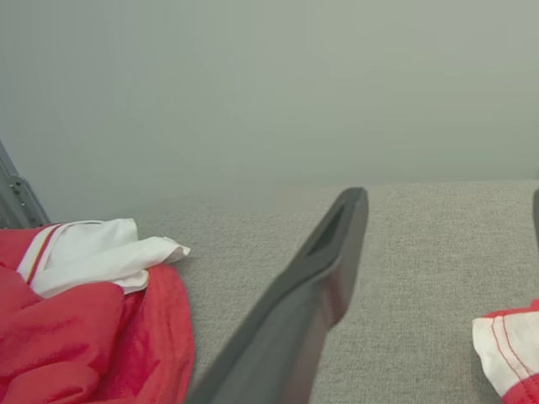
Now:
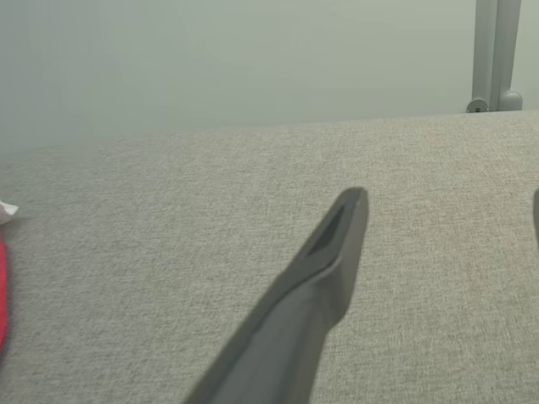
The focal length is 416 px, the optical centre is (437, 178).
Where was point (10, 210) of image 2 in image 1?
[186, 251]
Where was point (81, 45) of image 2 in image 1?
[211, 104]
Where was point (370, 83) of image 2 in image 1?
[452, 142]
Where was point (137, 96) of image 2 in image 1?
[250, 148]
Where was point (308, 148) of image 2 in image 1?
[416, 208]
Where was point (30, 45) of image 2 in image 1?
[170, 102]
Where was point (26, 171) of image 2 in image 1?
[186, 216]
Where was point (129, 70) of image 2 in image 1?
[247, 126]
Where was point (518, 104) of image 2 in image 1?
out of view
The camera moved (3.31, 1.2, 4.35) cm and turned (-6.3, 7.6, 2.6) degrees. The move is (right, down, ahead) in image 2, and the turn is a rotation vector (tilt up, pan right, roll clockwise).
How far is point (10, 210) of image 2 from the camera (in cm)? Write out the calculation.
Same point in image 1: (186, 251)
Lens distortion: too large to triangulate
Depth ≈ 23.8 cm
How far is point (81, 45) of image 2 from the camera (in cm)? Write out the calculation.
Same point in image 1: (211, 104)
Lens distortion: too large to triangulate
Depth ≈ 55.4 cm
